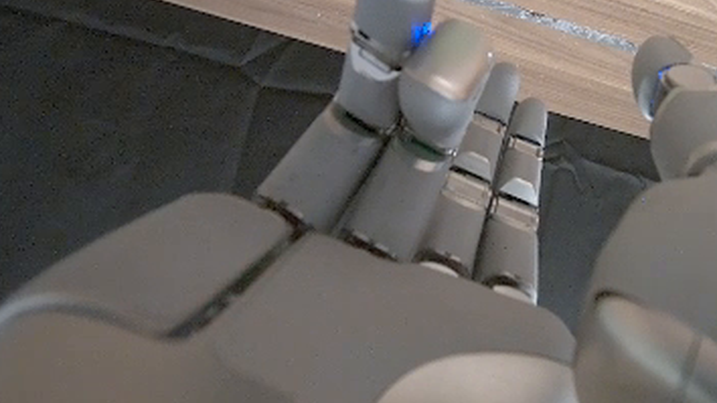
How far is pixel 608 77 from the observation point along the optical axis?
1.239ft

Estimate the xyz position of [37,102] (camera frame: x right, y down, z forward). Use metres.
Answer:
(-0.334, -0.105, 0.596)

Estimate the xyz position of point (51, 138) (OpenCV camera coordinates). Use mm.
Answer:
(-319, -68, 596)

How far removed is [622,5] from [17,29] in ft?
2.070

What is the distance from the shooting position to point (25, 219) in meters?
0.598

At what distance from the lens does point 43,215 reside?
0.596 metres

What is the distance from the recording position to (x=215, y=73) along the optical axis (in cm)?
57.8

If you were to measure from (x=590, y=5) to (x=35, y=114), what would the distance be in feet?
1.937

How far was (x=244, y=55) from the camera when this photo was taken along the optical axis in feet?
1.883

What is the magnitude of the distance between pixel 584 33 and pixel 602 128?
313mm

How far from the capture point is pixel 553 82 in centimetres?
43.6

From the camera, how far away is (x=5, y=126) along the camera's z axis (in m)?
0.600

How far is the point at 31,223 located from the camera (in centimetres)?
59.7

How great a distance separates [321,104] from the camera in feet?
1.869

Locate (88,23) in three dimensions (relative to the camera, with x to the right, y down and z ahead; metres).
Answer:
(-0.287, -0.187, 0.585)
